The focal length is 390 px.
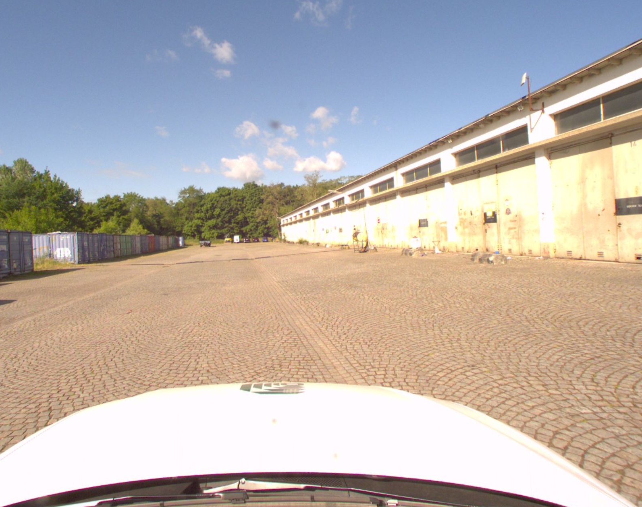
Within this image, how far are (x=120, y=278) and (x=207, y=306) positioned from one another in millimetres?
11078

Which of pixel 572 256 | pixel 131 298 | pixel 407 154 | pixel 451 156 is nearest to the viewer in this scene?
pixel 131 298

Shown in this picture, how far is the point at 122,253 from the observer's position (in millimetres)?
41264

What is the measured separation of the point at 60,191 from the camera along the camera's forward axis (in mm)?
63696

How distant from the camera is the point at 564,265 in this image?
12960 mm

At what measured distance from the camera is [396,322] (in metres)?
6.52

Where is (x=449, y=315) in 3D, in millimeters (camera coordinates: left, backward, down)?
(-2011, -6795, 990)

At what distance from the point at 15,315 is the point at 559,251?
16265mm

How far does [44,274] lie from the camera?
65.7ft

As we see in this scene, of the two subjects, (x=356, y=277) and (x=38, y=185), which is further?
(x=38, y=185)

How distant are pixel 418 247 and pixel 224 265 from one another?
1072 cm

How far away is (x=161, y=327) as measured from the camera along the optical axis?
21.4ft

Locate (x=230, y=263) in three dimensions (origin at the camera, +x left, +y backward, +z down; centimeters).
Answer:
(607, -2497, 62)

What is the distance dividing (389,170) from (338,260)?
948cm

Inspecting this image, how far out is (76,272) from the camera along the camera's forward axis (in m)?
21.3

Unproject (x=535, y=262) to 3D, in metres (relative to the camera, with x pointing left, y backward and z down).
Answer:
(-6.81, -13.92, 0.25)

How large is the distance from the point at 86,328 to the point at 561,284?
965 centimetres

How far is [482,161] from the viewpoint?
1713 centimetres

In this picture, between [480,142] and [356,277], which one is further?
[480,142]

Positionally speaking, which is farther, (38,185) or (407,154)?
(38,185)

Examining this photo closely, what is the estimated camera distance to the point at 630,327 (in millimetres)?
5712

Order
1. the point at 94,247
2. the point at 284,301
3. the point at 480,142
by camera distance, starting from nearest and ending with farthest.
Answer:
the point at 284,301 → the point at 480,142 → the point at 94,247

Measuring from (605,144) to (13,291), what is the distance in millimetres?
19700
